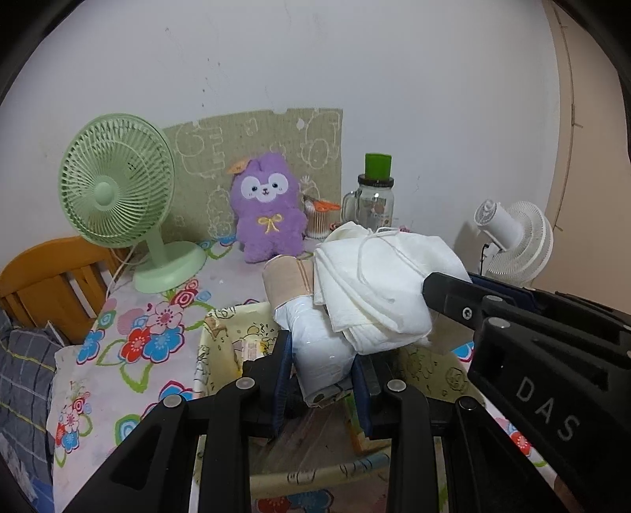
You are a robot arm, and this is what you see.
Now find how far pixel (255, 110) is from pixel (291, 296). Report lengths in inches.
18.4
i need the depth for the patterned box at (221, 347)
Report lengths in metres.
0.202
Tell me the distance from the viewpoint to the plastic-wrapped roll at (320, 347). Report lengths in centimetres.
10.5
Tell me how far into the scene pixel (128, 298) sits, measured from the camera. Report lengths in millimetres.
361
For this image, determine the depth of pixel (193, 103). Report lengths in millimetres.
359
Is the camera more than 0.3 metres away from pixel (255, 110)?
yes
